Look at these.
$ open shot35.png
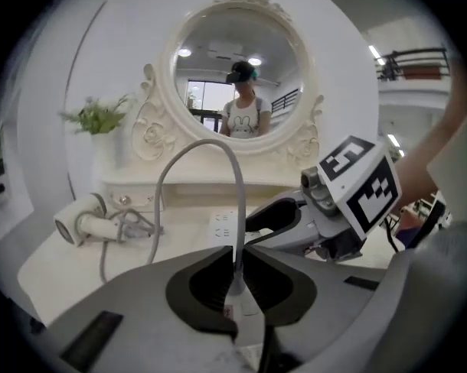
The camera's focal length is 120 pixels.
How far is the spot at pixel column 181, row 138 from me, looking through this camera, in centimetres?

31.5 cm

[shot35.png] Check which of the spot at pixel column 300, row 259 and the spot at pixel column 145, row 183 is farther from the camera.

The spot at pixel column 145, row 183

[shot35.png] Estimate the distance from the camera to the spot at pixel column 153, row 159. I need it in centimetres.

31.5 cm

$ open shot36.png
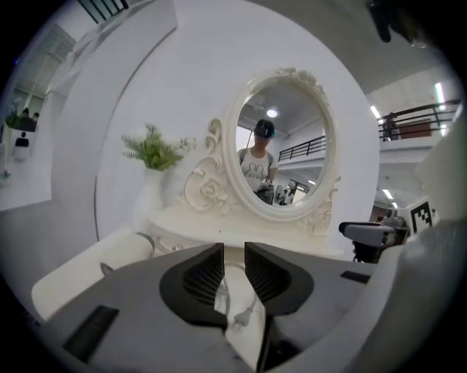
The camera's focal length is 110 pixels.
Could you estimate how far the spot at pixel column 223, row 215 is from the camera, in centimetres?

37.7 cm

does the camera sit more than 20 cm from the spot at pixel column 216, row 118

Yep

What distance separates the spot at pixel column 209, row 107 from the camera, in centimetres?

34.8 cm

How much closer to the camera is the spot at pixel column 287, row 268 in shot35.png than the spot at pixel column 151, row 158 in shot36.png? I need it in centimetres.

20.0 cm

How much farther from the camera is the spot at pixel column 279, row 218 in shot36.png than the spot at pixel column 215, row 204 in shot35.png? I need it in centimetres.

6.0 cm

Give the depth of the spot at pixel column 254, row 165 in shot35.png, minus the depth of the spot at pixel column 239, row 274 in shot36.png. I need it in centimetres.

11.3 cm

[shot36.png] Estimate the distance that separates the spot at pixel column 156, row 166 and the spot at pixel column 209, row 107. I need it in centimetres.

27.9 cm

